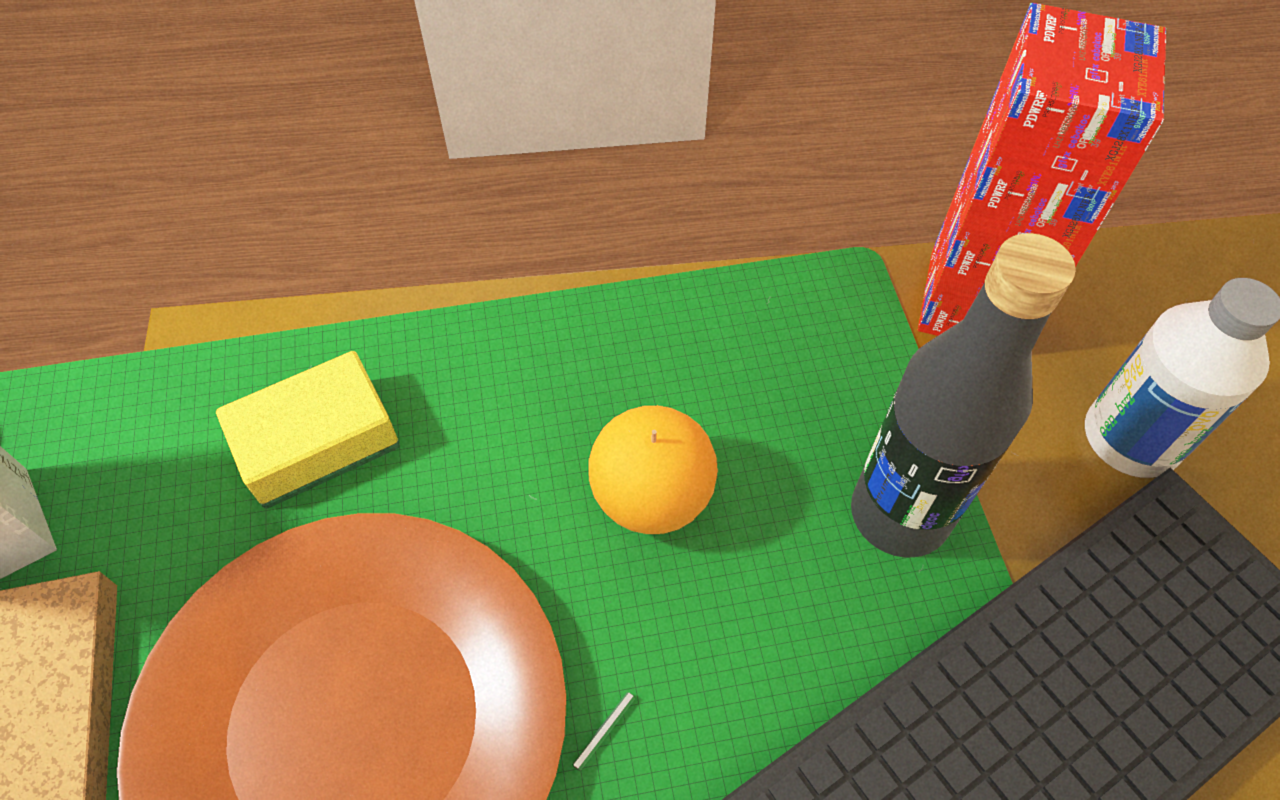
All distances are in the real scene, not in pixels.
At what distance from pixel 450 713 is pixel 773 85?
1.626 metres

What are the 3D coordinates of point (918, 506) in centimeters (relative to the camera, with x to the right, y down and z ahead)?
(14.5, 5.6, 51.9)

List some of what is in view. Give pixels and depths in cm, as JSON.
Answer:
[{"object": "bottle", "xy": [1184, 379], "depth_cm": 52.5}]

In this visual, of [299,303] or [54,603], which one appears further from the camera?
[299,303]

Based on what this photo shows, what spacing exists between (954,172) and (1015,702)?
4.748 ft

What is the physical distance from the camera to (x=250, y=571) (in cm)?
55.1

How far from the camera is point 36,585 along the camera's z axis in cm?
53.9

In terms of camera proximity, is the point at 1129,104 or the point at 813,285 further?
the point at 813,285

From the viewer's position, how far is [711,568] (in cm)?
57.0

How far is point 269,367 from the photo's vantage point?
640mm

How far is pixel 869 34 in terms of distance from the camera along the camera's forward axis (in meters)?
1.988

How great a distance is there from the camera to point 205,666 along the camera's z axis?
1.734 feet

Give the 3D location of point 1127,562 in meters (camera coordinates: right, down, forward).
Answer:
(0.274, 0.091, 0.558)

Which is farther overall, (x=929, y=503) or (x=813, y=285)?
(x=813, y=285)

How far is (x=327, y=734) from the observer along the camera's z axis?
0.517 meters

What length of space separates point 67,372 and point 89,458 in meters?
0.070

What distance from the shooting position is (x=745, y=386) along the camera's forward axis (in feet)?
2.079

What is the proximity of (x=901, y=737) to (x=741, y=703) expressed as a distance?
0.083 metres
